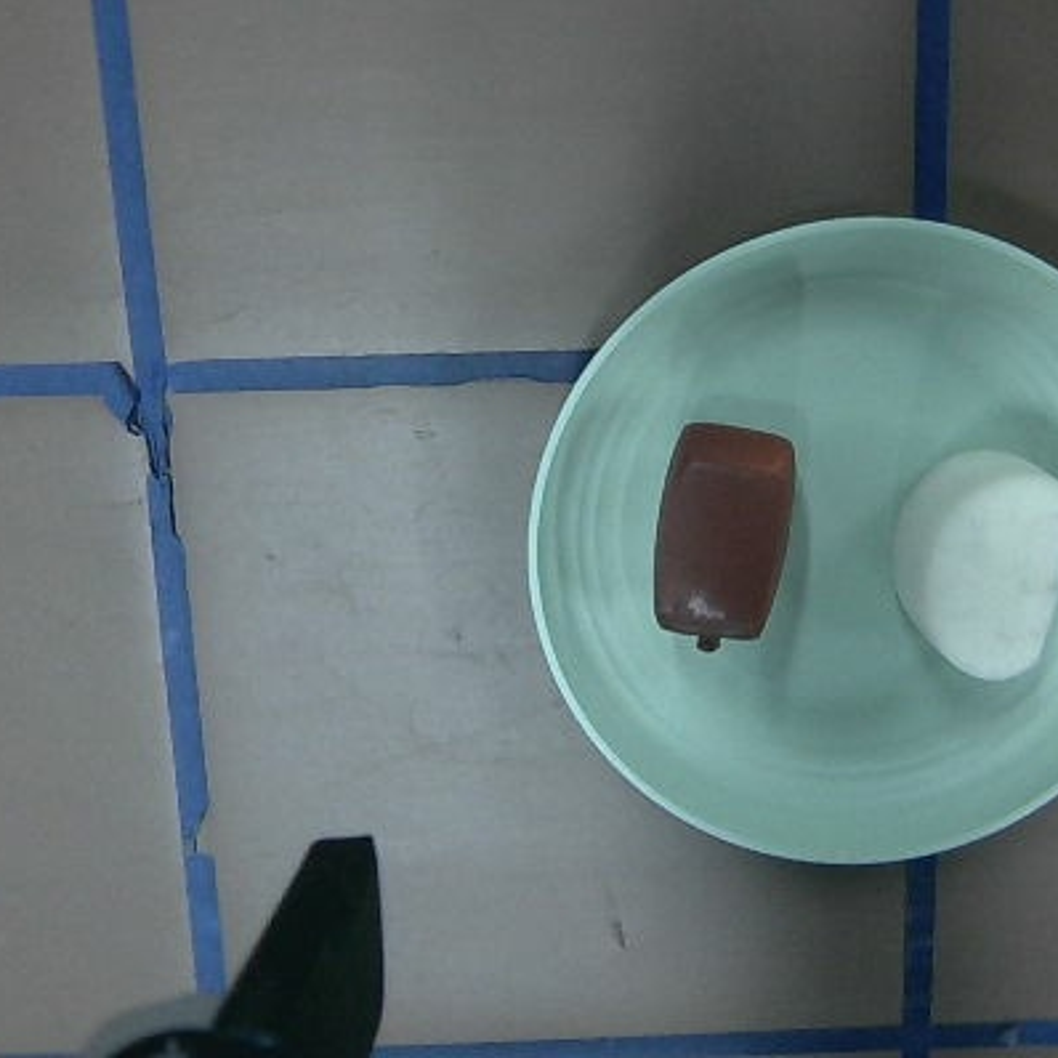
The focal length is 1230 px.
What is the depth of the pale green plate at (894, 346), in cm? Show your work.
True size ≈ 19.7 cm
Opposite edges: (862, 219), (862, 859)
Apparent size = 859 - 219 = 640 px
Depth = focal length · true size / apparent size = 1230 · 19.7 / 640 = 37.9 cm
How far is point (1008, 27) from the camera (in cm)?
36.1
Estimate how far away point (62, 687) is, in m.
0.394
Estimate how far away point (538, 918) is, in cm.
41.6
